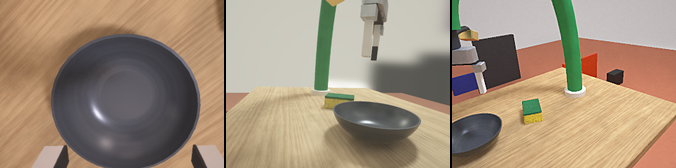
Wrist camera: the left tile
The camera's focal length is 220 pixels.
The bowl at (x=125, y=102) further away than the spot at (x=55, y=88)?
yes

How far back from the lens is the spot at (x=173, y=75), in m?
0.253 m

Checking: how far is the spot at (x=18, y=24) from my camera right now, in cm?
27.3 cm

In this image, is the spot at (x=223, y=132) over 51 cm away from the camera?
no

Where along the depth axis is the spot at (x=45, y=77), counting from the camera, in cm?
29.1 cm

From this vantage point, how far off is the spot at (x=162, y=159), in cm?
26.0 cm

